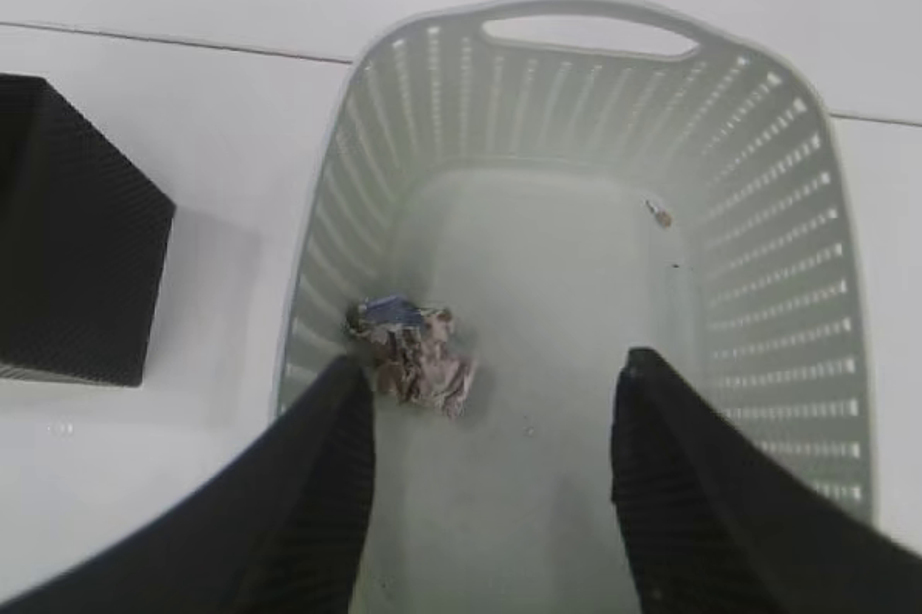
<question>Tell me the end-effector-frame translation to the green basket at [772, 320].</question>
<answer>right: 3.8 inches, down: 2.6 inches, forward: 4.5 inches</answer>
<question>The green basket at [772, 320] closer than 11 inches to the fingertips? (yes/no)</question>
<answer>yes</answer>
